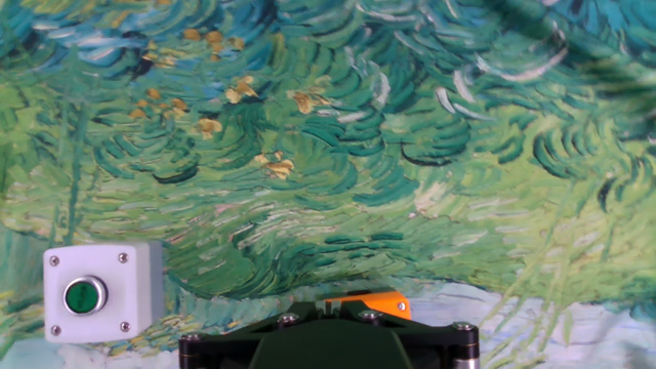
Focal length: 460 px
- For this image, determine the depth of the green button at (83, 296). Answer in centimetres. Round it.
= 35
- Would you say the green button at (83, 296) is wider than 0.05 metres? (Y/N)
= N
